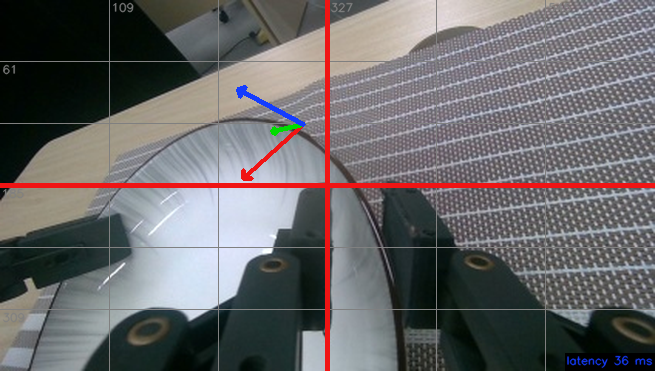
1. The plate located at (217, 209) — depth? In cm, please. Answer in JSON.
{"result_cm": 18.4}
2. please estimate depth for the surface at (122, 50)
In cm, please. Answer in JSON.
{"result_cm": 116.8}
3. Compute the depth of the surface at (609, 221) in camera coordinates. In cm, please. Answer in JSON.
{"result_cm": 11.3}
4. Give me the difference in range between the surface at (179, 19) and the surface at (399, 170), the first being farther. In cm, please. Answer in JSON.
{"result_cm": 136.7}
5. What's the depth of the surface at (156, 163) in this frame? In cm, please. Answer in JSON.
{"result_cm": 17.8}
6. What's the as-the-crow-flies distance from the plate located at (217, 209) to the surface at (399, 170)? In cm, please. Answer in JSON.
{"result_cm": 9.9}
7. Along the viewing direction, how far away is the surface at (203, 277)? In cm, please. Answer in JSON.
{"result_cm": 17.9}
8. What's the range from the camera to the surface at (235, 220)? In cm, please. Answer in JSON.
{"result_cm": 18.1}
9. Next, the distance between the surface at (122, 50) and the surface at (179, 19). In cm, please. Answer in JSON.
{"result_cm": 46.6}
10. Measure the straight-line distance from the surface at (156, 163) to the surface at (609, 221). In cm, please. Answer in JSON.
{"result_cm": 19.8}
